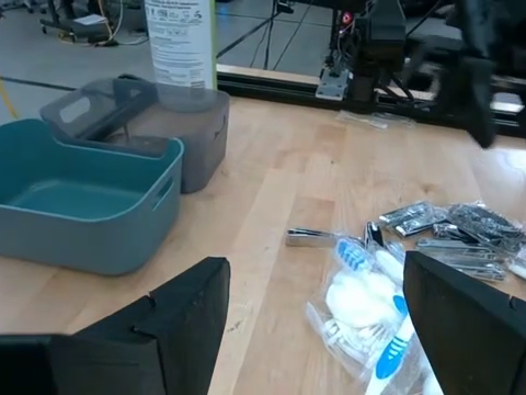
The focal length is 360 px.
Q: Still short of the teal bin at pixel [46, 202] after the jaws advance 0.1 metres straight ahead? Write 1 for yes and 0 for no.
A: 1
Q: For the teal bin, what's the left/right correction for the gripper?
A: Left by 0.272 metres
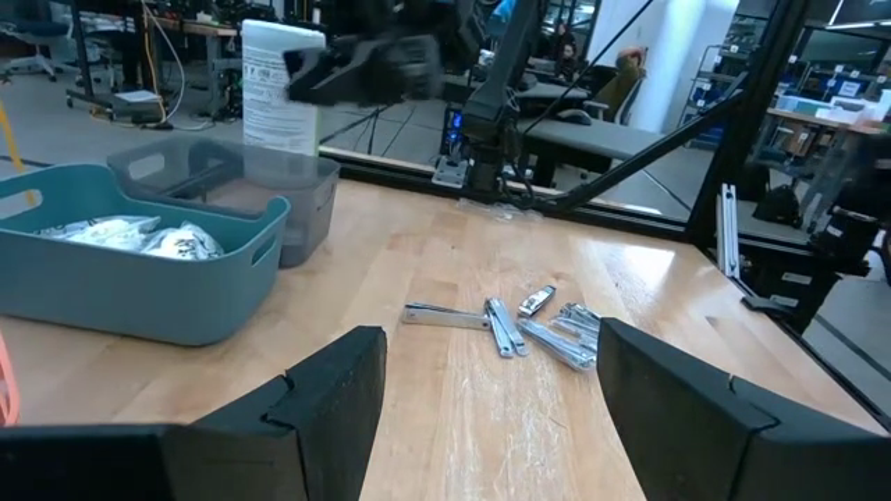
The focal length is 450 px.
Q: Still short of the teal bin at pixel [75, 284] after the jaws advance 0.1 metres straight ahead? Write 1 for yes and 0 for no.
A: 1
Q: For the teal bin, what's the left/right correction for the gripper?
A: Left by 0.257 metres
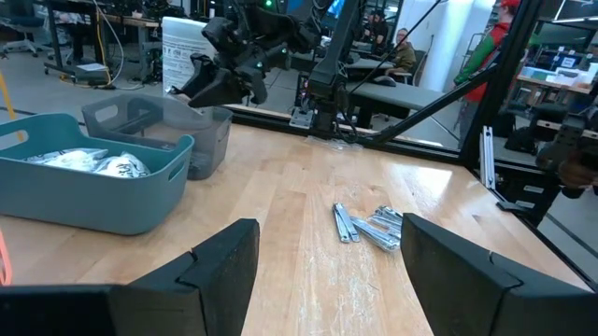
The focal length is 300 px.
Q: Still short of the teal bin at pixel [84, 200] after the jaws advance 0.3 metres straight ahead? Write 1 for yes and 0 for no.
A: 0
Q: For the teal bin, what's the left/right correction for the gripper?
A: Left by 0.224 metres
